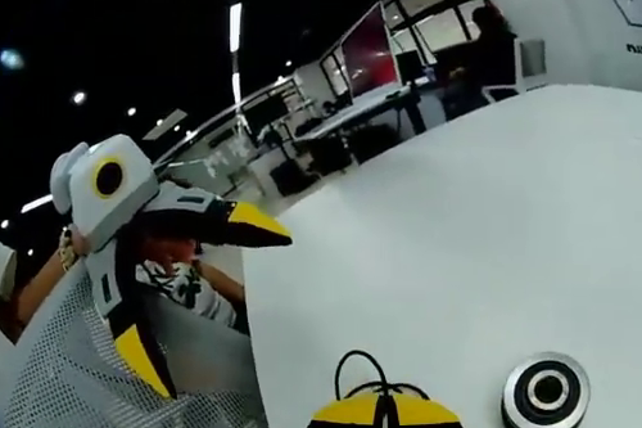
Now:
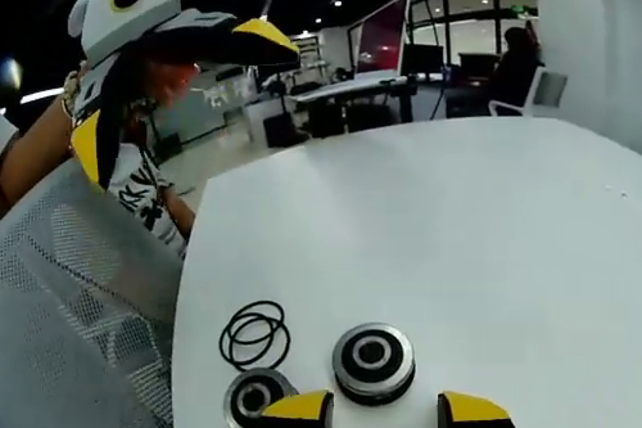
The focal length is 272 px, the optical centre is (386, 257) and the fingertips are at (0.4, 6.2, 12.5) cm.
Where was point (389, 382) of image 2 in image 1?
[568, 421]
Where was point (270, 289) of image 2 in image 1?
[353, 341]
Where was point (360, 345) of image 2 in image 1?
[534, 382]
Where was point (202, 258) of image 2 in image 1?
[268, 330]
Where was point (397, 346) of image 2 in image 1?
[573, 378]
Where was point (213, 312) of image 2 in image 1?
[306, 383]
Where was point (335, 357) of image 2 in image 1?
[506, 400]
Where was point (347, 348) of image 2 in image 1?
[520, 389]
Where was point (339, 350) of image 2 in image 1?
[510, 391]
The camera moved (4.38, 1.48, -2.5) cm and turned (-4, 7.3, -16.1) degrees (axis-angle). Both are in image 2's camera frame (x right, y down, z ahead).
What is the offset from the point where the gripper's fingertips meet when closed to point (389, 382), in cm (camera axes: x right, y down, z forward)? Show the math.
In image 1: (568, 421)
Lens distortion: too large to triangulate
Depth ≈ 11.8 cm
Right of the camera ≈ 0.2 cm
Down from the camera ≈ 5.9 cm
From the fingertips = (right, down, depth) − fingertips = (0.2, 5.9, 11.8) − (0.4, 6.2, 12.5) = (-0.2, -0.3, -0.7) cm
Between the fingers? yes
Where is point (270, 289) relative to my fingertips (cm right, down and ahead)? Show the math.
In image 1: (353, 341)
Lens distortion: too large to triangulate
Depth ≈ 19.7 cm
Right of the camera ≈ -9.0 cm
Down from the camera ≈ 2.5 cm
From the fingertips = (right, down, depth) − fingertips = (-9.0, 2.5, 19.7) − (0.4, 6.2, 12.5) = (-9.4, -3.7, 7.2) cm
Between the fingers? no
